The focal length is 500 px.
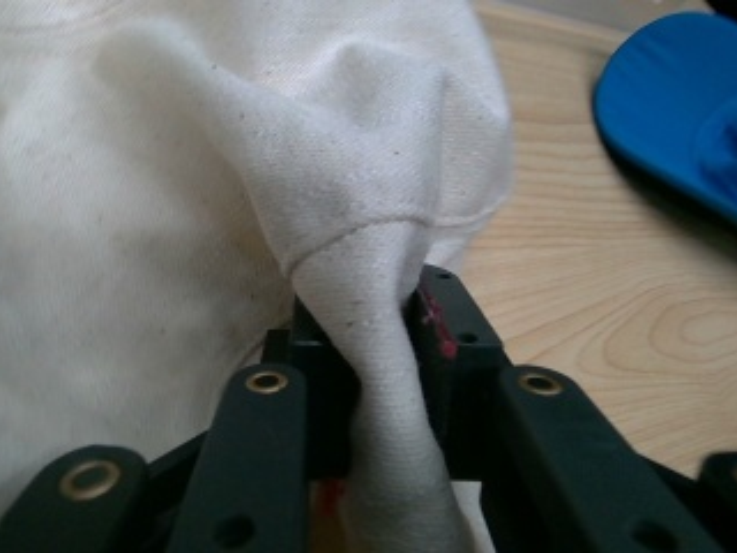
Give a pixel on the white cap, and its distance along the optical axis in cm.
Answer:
[378, 346], 8.2 cm

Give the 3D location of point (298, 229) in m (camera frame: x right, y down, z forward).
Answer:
(-0.013, -0.008, 0.089)

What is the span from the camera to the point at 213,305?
10.1cm

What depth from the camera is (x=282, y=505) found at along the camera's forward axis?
50mm

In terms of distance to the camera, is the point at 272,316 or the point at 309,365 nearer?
the point at 309,365

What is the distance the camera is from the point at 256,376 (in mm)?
73

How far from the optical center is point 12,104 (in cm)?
11.6

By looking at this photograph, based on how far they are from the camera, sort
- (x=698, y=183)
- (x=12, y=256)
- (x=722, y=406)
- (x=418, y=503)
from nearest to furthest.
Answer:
(x=418, y=503)
(x=12, y=256)
(x=722, y=406)
(x=698, y=183)

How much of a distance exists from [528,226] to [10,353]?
0.171 meters

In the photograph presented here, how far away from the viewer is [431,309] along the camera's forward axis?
0.091 meters

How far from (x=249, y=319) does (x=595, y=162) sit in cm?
20.5

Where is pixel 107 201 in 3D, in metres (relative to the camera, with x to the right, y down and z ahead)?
(-0.055, -0.016, 0.101)

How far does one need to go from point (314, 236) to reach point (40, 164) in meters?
0.078

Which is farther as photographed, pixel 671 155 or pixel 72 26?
pixel 671 155

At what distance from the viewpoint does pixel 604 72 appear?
0.285m

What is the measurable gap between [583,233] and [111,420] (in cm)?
18.7

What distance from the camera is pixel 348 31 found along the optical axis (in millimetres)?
167

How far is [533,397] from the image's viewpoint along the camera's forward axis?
0.232 ft
